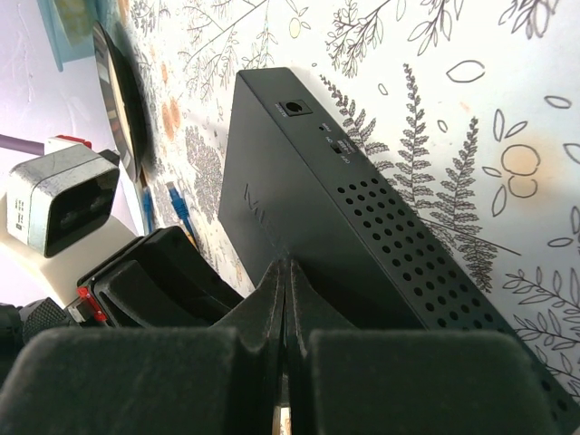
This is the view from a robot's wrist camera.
Need to know if pixel 63,348 is further from the camera than pixel 343,69. Answer yes or no. no
Say whether pixel 463,211 is located less than 200 mm from the camera that shot this. Answer yes or no. yes
Tell me the distance from the viewpoint to pixel 481,91. (in millimetres) 90 mm
Pixel 84,360 or pixel 217,57: which one is farther away from the camera? pixel 217,57
How far does pixel 146,79 lie from the point of view of this shot in millimetres? 411 mm
Using depth, how far is pixel 463,211 from pixel 84,360 in millimetres? 100 mm
How far is pixel 63,348 from pixel 481,91 in millimetres? 100 mm
